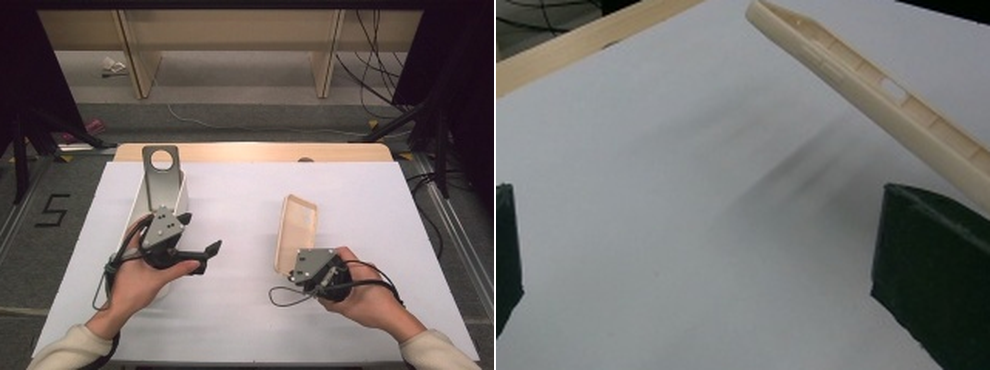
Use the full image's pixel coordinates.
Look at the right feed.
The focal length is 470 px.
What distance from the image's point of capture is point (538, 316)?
0.240 m

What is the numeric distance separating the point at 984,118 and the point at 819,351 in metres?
0.248

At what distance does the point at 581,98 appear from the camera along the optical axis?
0.392 metres

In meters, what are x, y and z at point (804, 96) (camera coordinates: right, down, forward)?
(0.050, -0.075, 0.412)

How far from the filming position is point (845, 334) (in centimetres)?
25.4

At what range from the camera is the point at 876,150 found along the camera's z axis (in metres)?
0.365

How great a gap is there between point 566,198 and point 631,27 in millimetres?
300

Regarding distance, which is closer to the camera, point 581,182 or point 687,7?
point 581,182

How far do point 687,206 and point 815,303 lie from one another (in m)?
0.100

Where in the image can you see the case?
(897,96)

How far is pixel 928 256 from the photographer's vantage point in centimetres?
9.0

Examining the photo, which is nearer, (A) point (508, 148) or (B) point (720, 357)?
(B) point (720, 357)

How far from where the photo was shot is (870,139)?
37.5 cm

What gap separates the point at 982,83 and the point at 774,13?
25.1 cm

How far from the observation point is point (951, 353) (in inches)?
3.35

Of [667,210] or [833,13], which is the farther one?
[833,13]

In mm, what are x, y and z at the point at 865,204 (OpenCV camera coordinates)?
(77, 12, 324)

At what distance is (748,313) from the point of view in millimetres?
257
